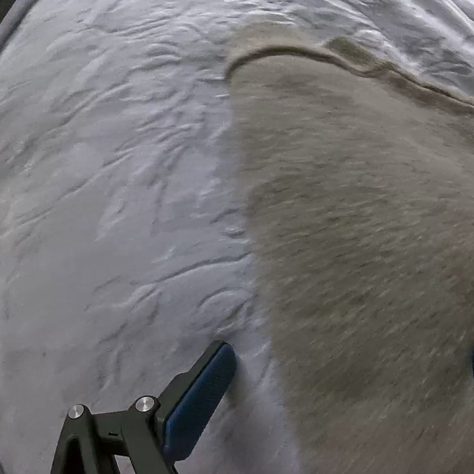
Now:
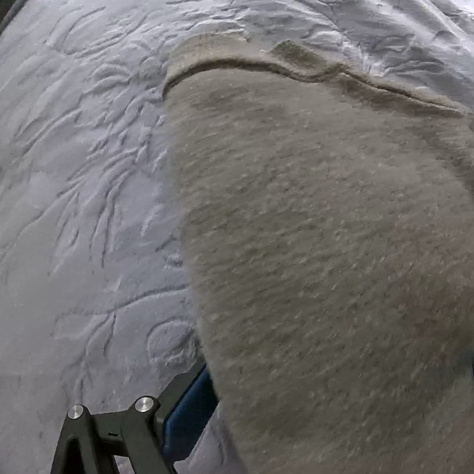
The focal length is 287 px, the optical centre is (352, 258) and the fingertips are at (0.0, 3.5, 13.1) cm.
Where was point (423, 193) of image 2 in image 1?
[466, 182]
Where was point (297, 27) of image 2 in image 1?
[342, 25]
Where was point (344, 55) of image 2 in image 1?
[385, 53]
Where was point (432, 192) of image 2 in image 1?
[472, 182]
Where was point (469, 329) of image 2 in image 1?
out of view
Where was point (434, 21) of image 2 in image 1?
[463, 27]
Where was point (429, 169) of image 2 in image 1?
[468, 162]
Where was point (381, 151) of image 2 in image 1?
[429, 143]
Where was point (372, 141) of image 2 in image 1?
[421, 134]
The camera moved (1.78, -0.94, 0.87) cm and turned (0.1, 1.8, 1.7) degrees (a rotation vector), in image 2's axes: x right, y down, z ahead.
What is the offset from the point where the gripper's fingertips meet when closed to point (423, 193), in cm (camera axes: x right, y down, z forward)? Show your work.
Same point in image 1: (466, 182)
Lens distortion: too large to triangulate
Estimated depth ≈ 11.7 cm
Right of the camera ≈ 3.0 cm
Down from the camera ≈ -2.8 cm
Offset = (right, down, depth) - fingertips = (3.0, -2.8, 11.7) - (0.0, 3.5, 13.1) = (3.0, -6.3, -1.4) cm
Is that point where the fingertips would close? no
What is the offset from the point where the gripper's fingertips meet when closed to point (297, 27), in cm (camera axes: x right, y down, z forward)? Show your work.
Same point in image 1: (342, 25)
Lens distortion: too large to triangulate
Estimated depth ≈ 13.2 cm
Right of the camera ≈ -3.4 cm
Down from the camera ≈ -14.3 cm
Offset = (right, down, depth) - fingertips = (-3.4, -14.3, 13.2) - (0.0, 3.5, 13.1) = (-3.4, -17.8, 0.1) cm
Is that point where the fingertips would close? no
